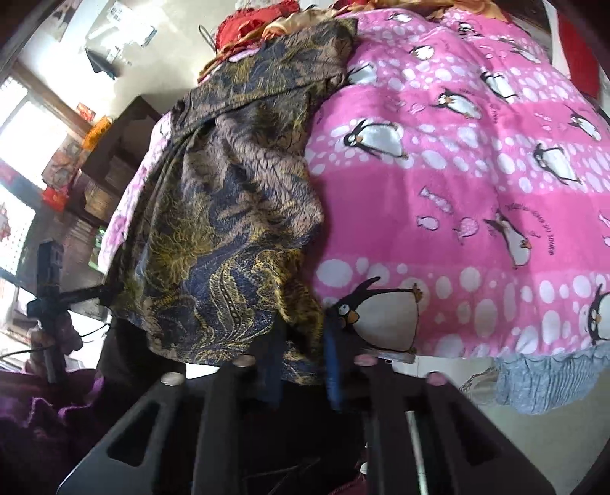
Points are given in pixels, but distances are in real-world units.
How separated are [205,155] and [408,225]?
0.971 ft

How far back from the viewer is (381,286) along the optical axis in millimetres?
130

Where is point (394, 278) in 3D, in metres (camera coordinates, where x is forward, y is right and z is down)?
(0.129, 0.052, 0.013)

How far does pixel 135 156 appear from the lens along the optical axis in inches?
71.85

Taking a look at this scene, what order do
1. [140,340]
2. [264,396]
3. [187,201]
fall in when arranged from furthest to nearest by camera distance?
[140,340]
[187,201]
[264,396]

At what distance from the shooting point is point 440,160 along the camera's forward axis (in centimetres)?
14.7

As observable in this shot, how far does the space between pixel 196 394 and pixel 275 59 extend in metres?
0.437

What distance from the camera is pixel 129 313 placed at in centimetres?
24.9

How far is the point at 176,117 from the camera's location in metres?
0.426

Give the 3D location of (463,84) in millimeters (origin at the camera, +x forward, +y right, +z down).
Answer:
(159, 173, -188)

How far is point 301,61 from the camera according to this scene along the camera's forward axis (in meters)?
0.242

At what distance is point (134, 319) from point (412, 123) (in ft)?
1.272

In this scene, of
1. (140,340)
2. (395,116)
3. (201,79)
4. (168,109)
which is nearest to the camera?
(395,116)

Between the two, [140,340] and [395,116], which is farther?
[140,340]

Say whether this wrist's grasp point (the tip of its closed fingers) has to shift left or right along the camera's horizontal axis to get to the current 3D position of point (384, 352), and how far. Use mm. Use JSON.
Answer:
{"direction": "right", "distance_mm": 44}

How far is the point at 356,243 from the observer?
14.3cm

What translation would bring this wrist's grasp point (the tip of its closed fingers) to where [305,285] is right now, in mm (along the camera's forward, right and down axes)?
(8, -1, -19)

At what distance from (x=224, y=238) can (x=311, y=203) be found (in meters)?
0.080

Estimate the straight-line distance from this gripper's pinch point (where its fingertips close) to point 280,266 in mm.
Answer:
34

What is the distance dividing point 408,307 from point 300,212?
92 mm

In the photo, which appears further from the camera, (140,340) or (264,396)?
(140,340)

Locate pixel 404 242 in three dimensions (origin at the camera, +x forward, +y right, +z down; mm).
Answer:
(134, 60, -8)

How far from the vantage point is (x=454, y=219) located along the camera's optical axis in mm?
128

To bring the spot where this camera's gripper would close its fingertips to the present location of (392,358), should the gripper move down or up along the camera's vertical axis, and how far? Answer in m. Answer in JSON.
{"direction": "down", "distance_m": 0.022}

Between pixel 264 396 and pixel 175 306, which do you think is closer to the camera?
pixel 264 396

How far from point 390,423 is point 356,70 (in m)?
0.336

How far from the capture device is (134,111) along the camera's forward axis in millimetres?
1231
